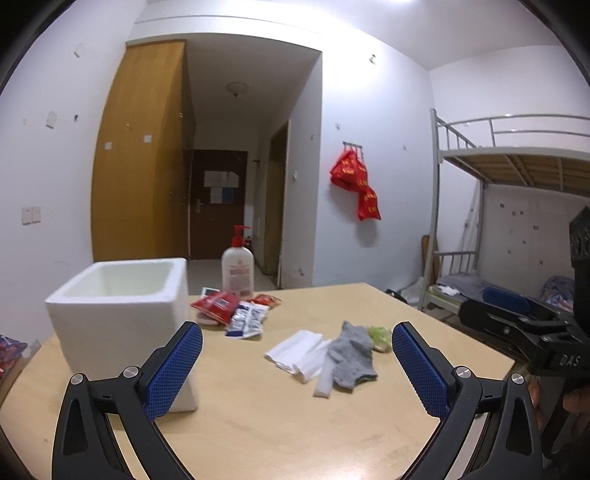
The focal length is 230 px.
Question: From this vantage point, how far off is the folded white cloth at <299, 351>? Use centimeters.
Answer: Approximately 37.4 cm.

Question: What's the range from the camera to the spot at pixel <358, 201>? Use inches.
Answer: Approximately 74.1 in.

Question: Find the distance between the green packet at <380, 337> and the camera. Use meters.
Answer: Approximately 0.389 m.

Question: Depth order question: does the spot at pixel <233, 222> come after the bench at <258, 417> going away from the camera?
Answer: Yep.

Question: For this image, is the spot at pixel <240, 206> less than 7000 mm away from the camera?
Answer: Yep.

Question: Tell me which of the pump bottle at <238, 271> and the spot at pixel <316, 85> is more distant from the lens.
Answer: The spot at pixel <316, 85>.

